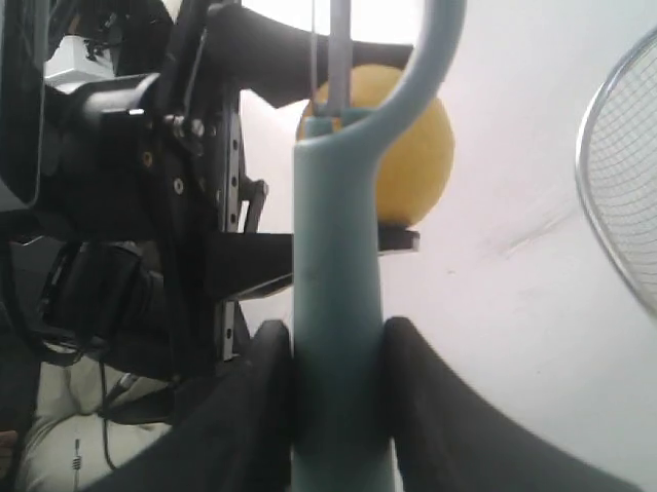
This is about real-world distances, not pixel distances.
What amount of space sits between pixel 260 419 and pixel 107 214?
0.446 ft

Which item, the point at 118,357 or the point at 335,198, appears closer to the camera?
the point at 335,198

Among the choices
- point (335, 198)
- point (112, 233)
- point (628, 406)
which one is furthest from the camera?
point (628, 406)

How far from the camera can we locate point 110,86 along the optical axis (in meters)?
0.189

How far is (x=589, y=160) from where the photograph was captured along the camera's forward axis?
0.304 meters

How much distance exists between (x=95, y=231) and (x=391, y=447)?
0.161 metres

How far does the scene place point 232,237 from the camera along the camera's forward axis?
183mm

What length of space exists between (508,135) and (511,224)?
7.8 cm

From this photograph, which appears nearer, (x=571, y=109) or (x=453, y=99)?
(x=571, y=109)

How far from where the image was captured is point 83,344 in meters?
0.435

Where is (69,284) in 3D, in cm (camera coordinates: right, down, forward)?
(-21.2, 3.1, 41.8)

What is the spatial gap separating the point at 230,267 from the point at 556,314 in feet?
0.752

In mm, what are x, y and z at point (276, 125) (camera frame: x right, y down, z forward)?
(-65, -148, 618)

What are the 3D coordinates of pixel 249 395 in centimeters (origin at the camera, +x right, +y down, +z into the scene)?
(-1.2, 2.3, 8.1)

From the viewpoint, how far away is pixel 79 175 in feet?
0.594

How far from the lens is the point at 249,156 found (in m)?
0.630

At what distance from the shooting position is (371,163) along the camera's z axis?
0.342 ft

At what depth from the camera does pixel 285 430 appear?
0.074m

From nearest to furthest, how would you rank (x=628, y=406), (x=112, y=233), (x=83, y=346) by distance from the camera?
(x=112, y=233) < (x=628, y=406) < (x=83, y=346)

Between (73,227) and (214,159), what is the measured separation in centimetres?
6.0

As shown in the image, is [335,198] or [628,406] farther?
[628,406]

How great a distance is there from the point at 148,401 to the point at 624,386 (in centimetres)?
45.5

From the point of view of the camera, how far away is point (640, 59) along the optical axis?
30.0cm
